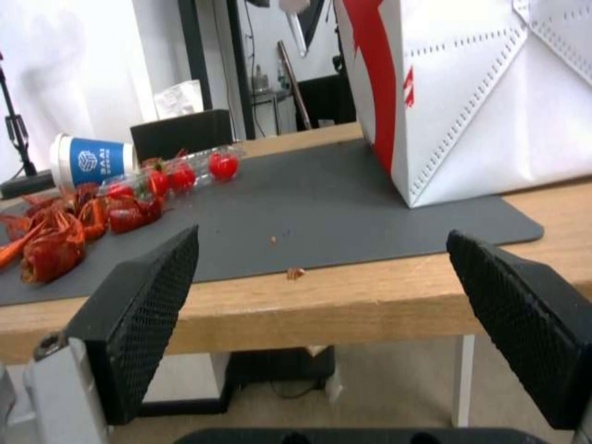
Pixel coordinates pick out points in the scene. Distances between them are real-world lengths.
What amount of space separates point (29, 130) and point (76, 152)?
1.811 feet

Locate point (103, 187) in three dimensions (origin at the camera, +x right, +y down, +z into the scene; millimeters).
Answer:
(-264, -37, 396)

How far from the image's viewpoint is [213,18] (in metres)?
1.149

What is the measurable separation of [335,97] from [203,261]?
2.435 metres

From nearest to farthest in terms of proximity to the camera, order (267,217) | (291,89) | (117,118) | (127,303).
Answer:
(127,303) → (267,217) → (117,118) → (291,89)

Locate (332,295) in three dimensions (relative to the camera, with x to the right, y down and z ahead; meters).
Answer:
(0.019, 0.032, 0.178)

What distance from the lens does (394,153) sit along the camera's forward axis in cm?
27.5

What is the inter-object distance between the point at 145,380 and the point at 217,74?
3.966 ft

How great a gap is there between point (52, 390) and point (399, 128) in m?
0.252

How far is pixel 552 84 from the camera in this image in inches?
8.77

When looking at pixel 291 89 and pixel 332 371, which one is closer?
pixel 332 371

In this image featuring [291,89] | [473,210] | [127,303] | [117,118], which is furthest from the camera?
[291,89]

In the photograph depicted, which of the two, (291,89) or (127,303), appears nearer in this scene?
(127,303)

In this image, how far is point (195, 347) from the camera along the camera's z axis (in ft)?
0.641

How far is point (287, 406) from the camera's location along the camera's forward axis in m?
1.224

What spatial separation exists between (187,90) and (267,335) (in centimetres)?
70.0

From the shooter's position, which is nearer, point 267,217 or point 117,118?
point 267,217

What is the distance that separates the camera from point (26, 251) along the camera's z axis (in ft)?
0.823

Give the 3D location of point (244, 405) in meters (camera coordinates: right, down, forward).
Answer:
(-0.235, 0.570, 1.245)

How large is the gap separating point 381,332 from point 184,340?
12.5 cm

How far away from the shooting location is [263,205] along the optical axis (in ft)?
1.115

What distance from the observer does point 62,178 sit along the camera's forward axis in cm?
51.9

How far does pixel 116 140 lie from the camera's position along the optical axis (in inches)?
32.62
